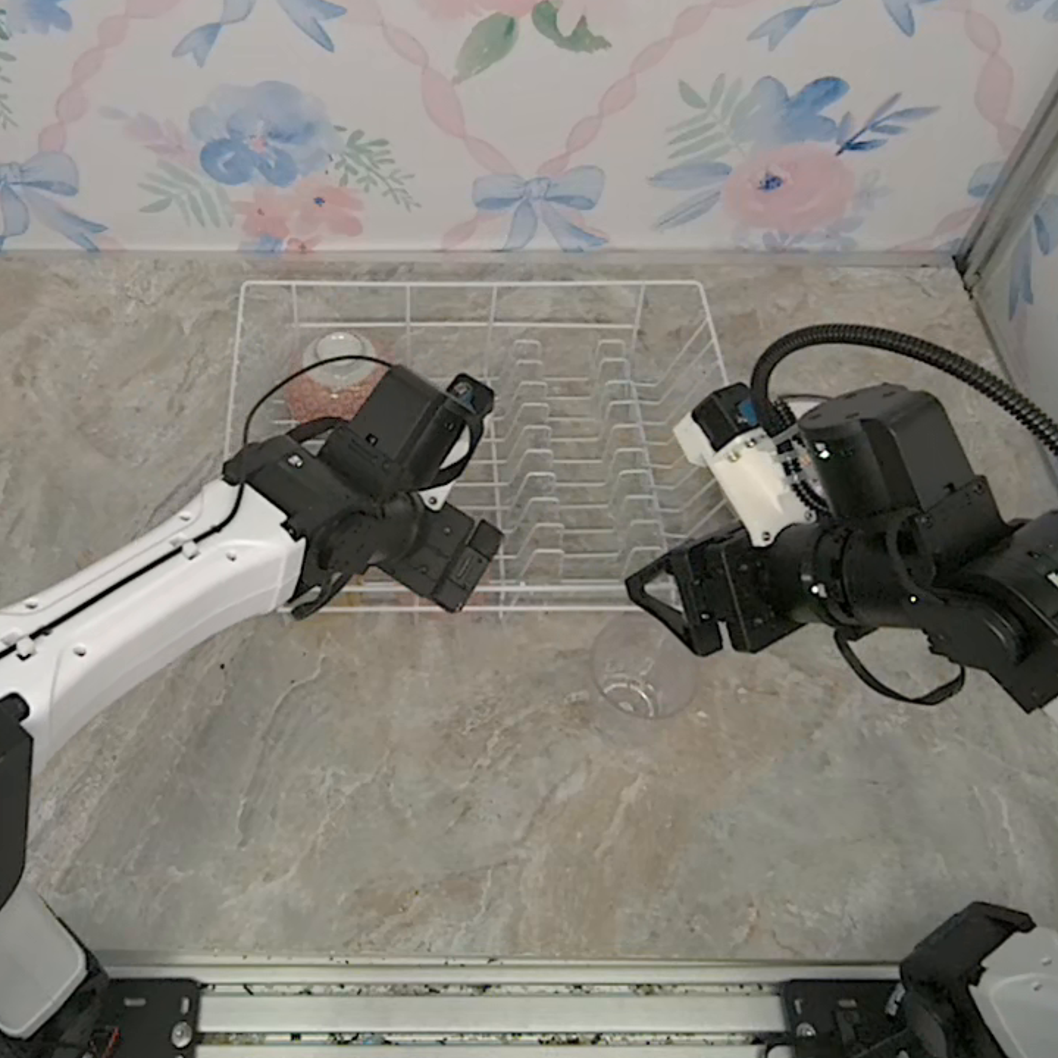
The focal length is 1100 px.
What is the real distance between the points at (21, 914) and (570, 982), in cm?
42.5
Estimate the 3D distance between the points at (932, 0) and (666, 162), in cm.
28.6
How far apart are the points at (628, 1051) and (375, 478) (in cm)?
45.9
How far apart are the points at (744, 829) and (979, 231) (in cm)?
73.7
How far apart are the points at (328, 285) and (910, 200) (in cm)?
64.7
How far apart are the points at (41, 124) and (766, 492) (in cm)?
82.8
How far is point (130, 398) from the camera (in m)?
1.11
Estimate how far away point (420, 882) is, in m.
0.82
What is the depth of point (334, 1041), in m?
0.77
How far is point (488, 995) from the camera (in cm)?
78.9
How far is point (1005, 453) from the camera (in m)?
1.07
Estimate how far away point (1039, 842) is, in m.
0.84
